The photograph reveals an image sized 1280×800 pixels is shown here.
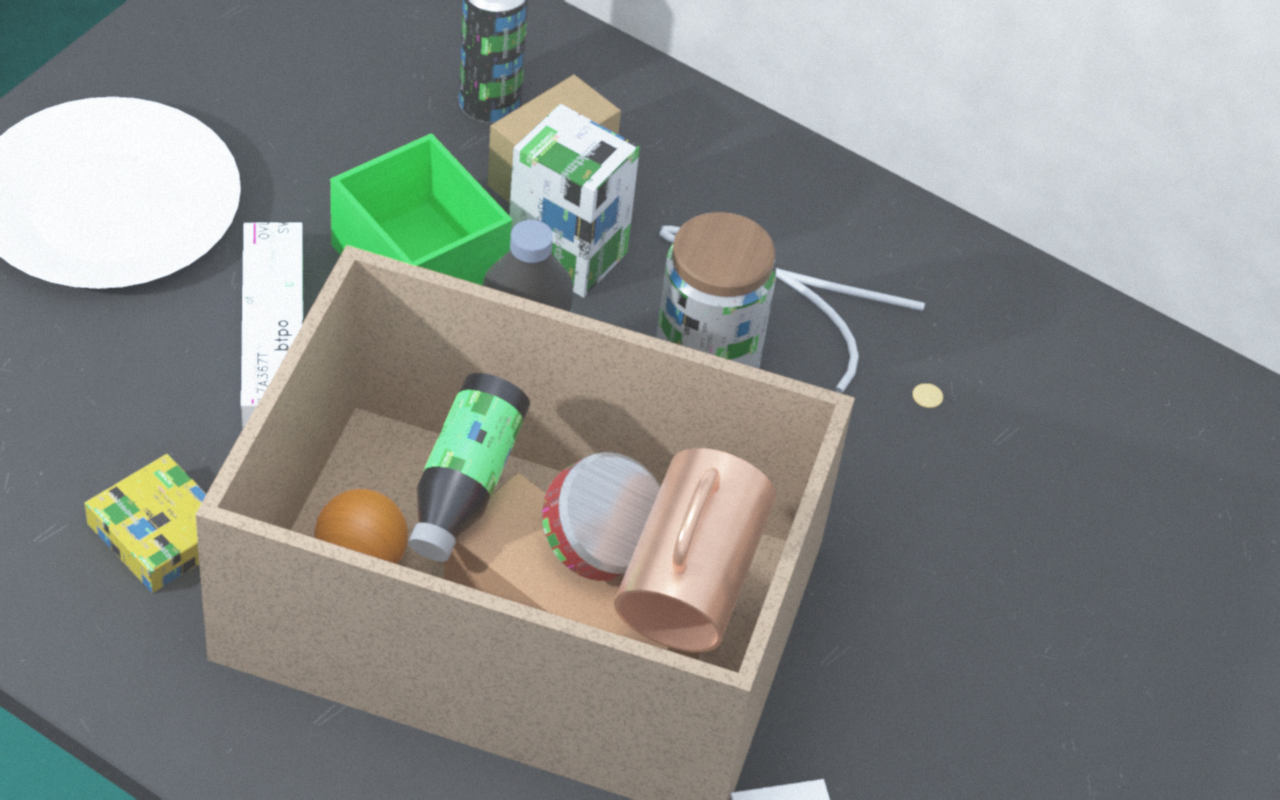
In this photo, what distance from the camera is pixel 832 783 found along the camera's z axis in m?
1.772

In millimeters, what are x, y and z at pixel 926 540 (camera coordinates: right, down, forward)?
(215, 106, 1915)

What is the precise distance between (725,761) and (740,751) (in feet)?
0.080

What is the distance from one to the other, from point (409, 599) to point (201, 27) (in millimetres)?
748

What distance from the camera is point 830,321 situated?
2.048 metres

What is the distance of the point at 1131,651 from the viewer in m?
1.865

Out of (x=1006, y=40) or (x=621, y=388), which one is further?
(x=1006, y=40)

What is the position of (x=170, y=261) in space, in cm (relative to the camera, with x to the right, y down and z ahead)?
(-37.0, -10.9, 200.8)

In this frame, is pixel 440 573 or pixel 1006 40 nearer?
pixel 440 573

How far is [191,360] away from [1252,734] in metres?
0.843

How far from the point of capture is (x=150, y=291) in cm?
200.9

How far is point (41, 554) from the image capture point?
1.840m

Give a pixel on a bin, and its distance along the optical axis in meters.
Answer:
(420, 212), 2.083 meters

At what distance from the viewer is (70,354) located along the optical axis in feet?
6.434

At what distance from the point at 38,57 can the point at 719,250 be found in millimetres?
1701

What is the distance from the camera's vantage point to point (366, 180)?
6.628 feet

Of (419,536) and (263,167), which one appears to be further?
(263,167)

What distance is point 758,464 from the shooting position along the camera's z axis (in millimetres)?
1844
